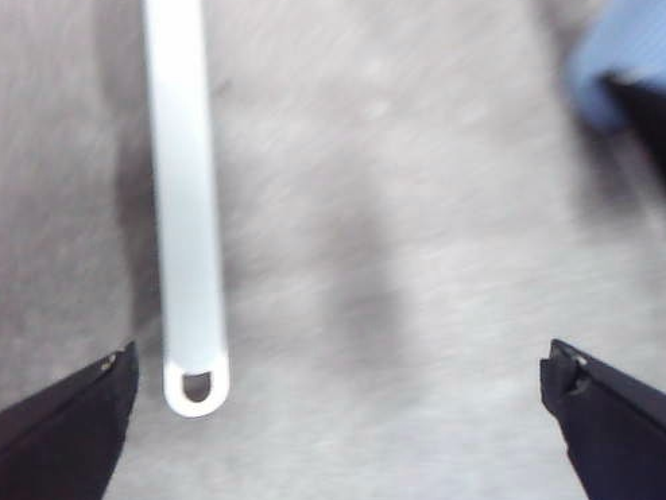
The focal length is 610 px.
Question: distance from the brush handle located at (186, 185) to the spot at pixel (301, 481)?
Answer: Roughly 109 mm.

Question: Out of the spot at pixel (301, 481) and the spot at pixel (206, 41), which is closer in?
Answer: The spot at pixel (301, 481) is nearer the lens.

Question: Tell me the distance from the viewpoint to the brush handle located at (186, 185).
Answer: The depth is 213 mm.

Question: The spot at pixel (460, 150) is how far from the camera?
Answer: 276 mm or so.

